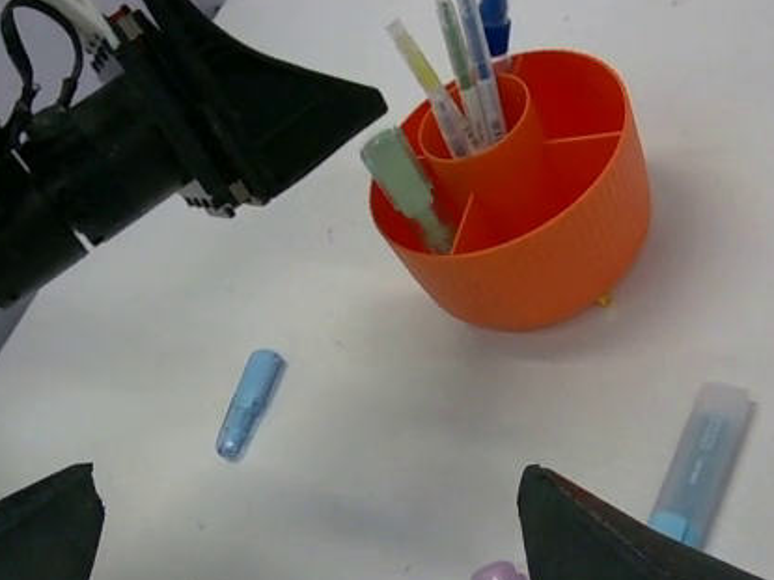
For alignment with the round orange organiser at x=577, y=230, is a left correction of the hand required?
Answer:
no
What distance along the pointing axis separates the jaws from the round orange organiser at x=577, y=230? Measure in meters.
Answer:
approximately 0.214 meters
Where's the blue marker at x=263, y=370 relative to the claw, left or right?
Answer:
left
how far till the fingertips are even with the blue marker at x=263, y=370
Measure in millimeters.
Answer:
approximately 273 millimeters
